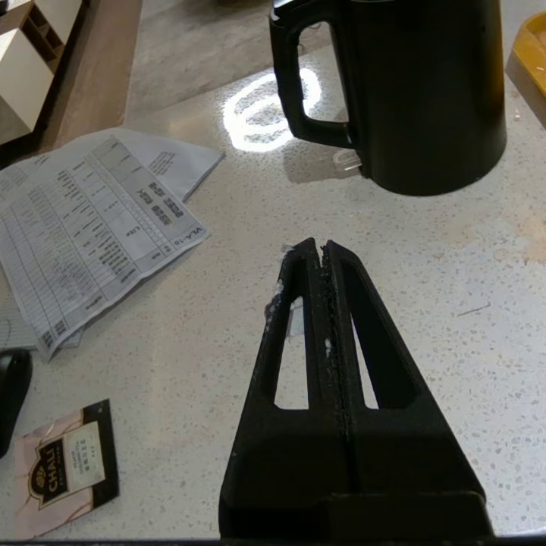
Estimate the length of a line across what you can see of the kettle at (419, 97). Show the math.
Physical span ≈ 18.6 cm
Endpoints: (280, 97), (503, 97)
Apparent span = 503 - 280 = 223 px
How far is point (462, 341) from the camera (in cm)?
36.3
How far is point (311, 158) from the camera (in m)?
0.536
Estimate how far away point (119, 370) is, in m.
0.454
